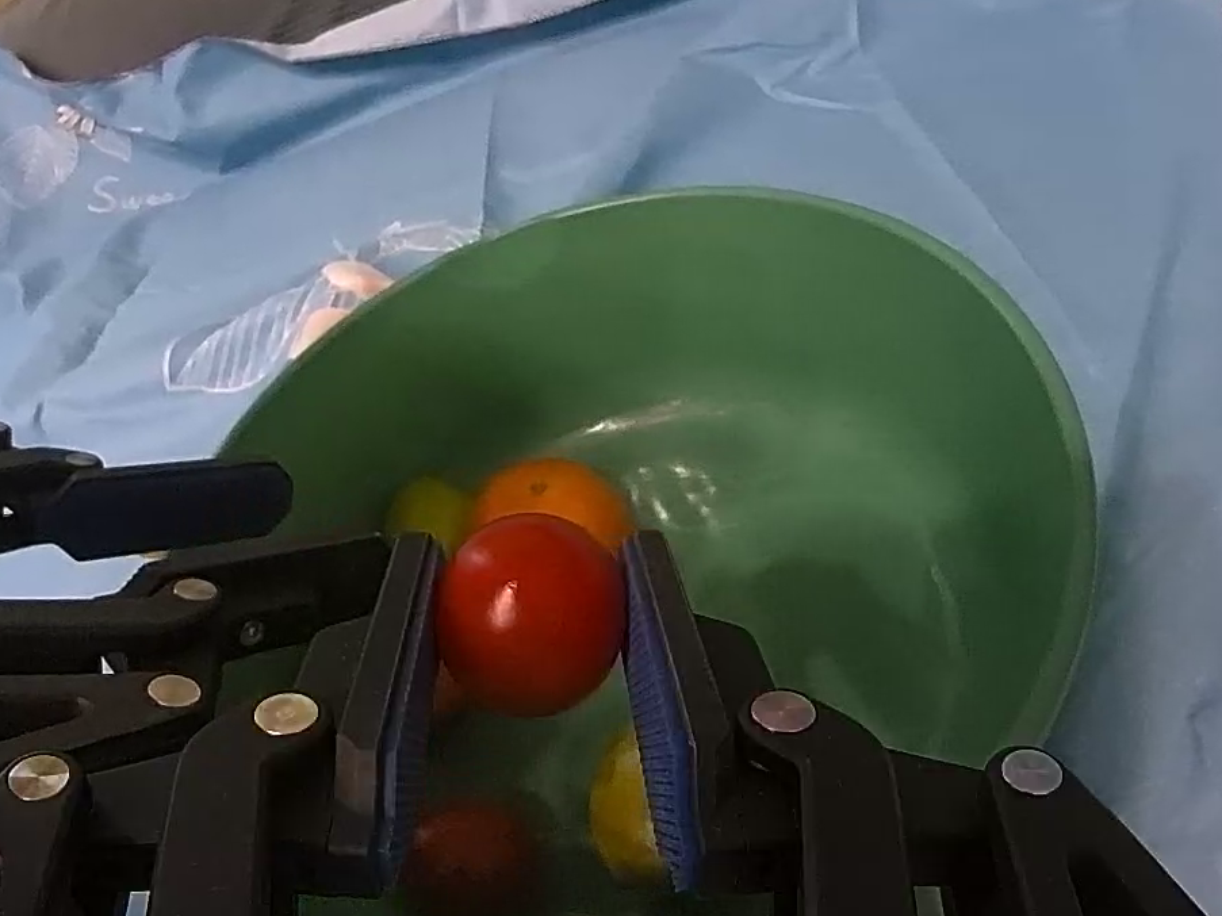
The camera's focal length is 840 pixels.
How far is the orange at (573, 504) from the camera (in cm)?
22.1
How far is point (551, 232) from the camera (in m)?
0.242
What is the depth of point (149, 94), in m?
0.544
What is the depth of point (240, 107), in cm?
56.2
